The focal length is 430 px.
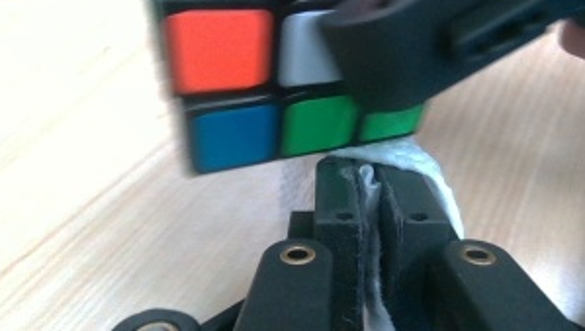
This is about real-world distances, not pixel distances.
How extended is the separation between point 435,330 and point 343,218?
0.085 feet

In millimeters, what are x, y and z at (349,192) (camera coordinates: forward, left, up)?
(87, -12, -6)

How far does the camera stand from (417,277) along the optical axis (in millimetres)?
75

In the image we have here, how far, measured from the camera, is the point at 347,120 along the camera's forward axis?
0.291 feet

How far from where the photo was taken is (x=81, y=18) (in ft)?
0.853

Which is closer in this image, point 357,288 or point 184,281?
point 357,288

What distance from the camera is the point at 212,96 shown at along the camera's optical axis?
7.5 cm

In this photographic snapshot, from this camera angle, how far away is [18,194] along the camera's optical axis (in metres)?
0.193

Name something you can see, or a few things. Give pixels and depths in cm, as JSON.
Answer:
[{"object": "folded white wipe", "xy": [398, 161], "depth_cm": 9.6}]

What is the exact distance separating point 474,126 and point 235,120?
0.172 metres

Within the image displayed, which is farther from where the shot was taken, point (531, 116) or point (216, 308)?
point (531, 116)

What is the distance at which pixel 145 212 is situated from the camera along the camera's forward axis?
0.188 meters

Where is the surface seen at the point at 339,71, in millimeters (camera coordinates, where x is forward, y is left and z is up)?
(78, -9, 17)

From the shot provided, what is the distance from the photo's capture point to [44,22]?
258mm

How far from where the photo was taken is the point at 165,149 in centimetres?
20.6

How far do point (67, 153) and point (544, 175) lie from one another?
228 millimetres

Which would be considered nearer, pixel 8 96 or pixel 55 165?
pixel 55 165

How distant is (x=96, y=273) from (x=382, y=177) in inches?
5.18
